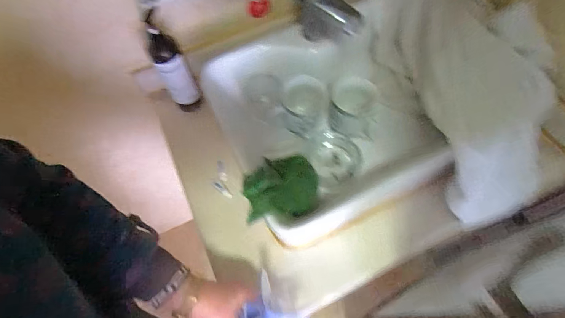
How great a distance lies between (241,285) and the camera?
1.329 ft

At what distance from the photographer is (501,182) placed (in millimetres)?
487

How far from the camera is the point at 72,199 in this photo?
0.322 m

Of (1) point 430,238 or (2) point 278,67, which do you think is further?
(2) point 278,67

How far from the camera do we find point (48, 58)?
1.854ft

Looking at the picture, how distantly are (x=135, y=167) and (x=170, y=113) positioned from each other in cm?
23.9

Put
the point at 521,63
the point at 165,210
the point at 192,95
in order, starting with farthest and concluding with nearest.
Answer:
the point at 165,210 > the point at 192,95 > the point at 521,63

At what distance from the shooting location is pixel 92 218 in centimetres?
33.0

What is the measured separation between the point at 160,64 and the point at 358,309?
3.326ft

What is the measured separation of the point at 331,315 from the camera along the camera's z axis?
3.538ft

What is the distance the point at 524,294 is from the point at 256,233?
0.861 m

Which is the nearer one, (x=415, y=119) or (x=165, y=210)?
(x=415, y=119)

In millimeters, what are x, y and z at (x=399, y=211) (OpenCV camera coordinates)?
(198, 89, 517)

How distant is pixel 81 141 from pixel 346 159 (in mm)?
604

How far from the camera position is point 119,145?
756 millimetres

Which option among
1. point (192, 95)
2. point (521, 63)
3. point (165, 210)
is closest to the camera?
point (521, 63)

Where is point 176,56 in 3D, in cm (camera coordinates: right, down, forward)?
(-18.4, -17.8, 53.3)

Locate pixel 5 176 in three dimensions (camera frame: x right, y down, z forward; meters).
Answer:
(-0.246, 0.016, 0.271)

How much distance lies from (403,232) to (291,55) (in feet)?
1.189

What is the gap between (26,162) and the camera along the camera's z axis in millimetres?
297

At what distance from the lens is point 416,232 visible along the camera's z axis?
503 mm

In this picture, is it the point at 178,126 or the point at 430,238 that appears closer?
the point at 430,238

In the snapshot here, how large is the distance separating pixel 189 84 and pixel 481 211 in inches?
22.24
